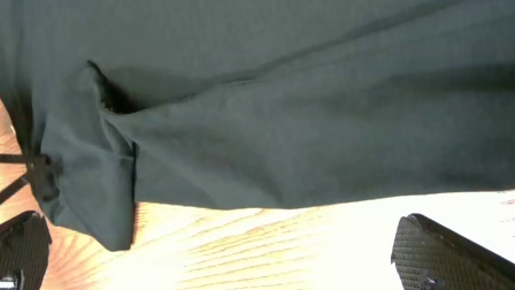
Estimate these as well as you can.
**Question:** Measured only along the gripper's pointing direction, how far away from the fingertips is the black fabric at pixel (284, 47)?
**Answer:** Roughly 18 centimetres.

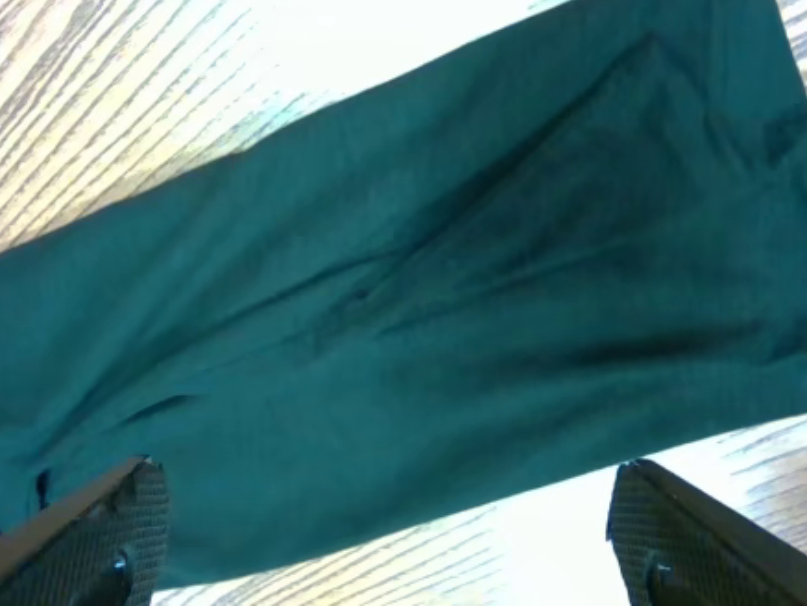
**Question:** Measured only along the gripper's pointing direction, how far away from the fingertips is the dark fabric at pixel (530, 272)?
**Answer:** Roughly 17 centimetres.

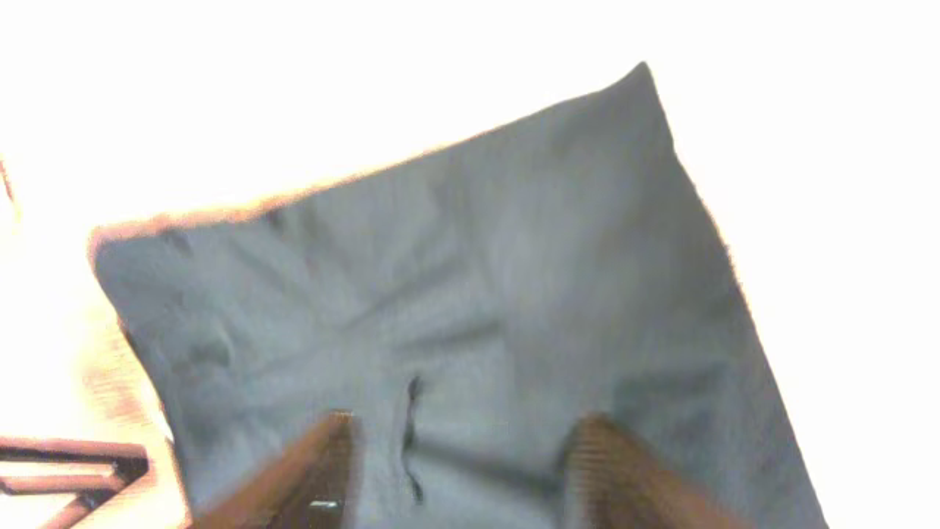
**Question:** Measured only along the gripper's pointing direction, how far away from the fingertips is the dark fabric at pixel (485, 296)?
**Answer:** Roughly 14 centimetres.

